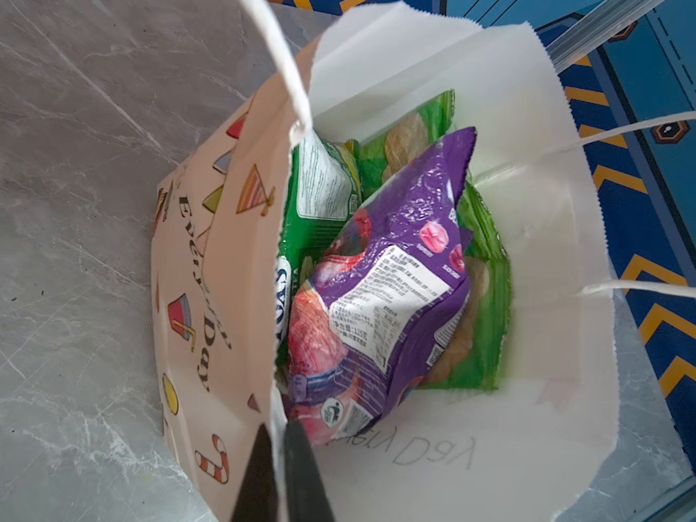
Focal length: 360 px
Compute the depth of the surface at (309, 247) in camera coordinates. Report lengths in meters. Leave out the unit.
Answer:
0.188
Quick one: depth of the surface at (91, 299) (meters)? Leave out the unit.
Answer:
0.280
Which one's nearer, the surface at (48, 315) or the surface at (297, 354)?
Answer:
surface at (297, 354)
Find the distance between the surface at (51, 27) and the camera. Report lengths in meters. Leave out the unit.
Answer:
0.307
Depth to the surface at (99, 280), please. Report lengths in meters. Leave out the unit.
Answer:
0.287
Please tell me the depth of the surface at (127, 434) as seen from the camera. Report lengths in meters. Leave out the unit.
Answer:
0.277
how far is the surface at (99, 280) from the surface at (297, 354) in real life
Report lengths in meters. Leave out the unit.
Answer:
0.236
